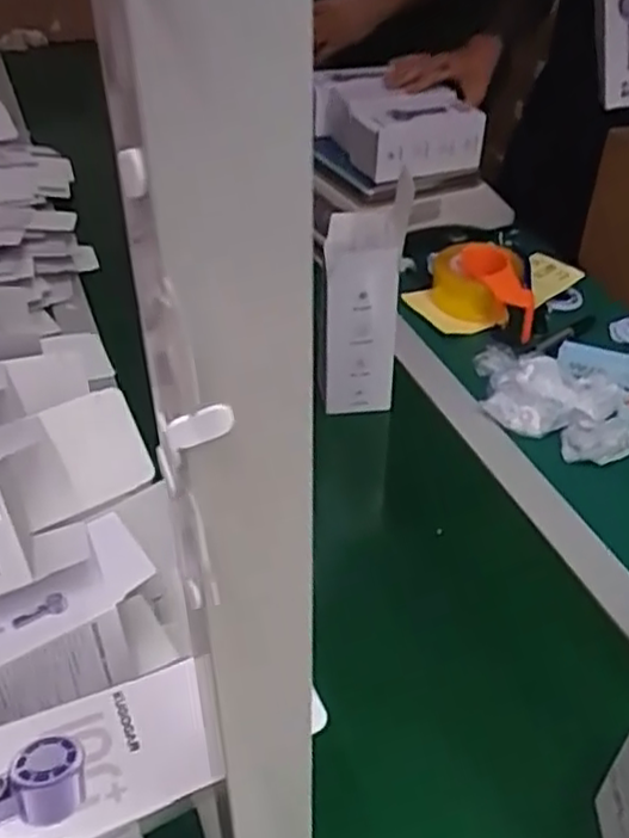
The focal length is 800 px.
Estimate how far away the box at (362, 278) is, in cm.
81.3
